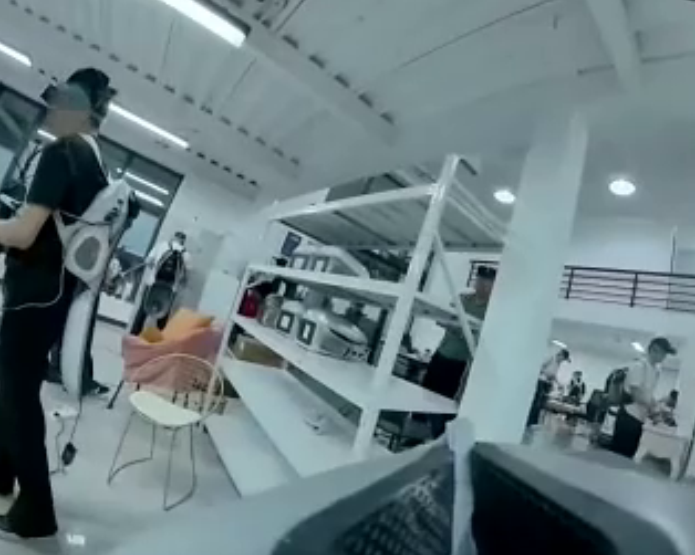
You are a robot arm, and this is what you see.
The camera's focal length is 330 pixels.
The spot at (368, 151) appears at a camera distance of 3.32 m.
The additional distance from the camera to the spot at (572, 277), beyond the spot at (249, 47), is 4.11 m.
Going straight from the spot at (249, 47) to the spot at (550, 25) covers 1.87 m.
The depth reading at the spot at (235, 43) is 1.80 m.
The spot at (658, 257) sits 4.76 m from the camera.
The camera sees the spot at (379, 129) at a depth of 2.64 m.
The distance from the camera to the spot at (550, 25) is 1.23 m.
